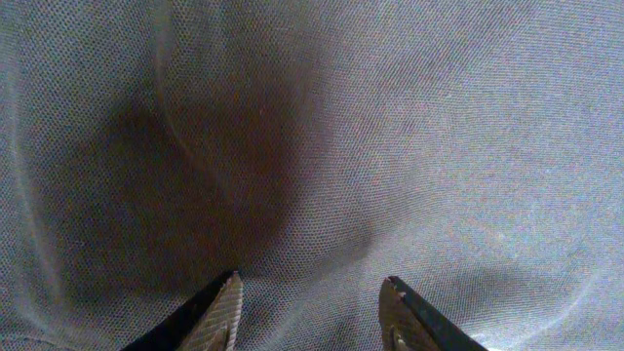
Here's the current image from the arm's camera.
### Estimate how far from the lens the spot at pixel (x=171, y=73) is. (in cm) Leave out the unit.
9.2

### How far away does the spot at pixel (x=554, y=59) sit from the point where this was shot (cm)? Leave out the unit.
11.2

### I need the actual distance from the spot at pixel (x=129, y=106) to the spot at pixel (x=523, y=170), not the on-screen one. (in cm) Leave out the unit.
14.2

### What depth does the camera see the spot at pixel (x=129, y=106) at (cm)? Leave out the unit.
9.3

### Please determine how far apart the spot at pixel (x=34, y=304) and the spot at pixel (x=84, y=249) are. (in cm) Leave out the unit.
2.6

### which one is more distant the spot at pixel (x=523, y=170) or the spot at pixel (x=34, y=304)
spot at pixel (x=523, y=170)

